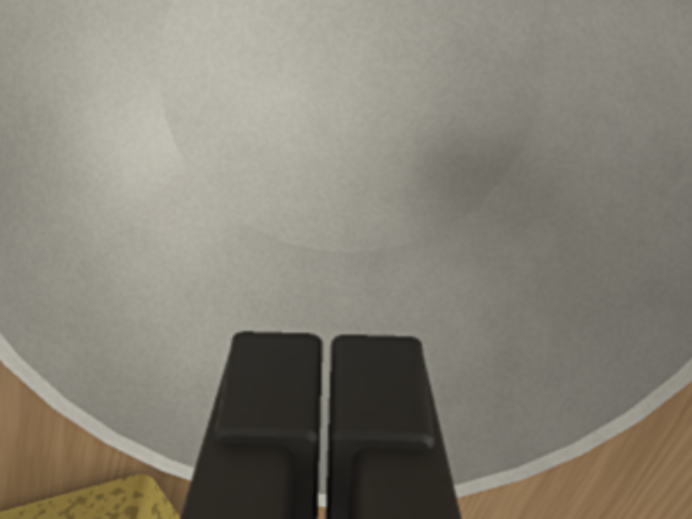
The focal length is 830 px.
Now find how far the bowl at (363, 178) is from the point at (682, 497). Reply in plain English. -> About 4.7 in, straight-line.
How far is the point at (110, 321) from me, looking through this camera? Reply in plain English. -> Close to 5.5 in.
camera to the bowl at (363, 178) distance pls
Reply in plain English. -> That's 5.9 in.
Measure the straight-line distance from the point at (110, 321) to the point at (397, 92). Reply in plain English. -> Roughly 2.5 in.
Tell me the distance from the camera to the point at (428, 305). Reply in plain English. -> The point at (428, 305) sits about 6.1 in away.
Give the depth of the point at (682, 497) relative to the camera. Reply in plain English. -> Its depth is about 8.0 in.
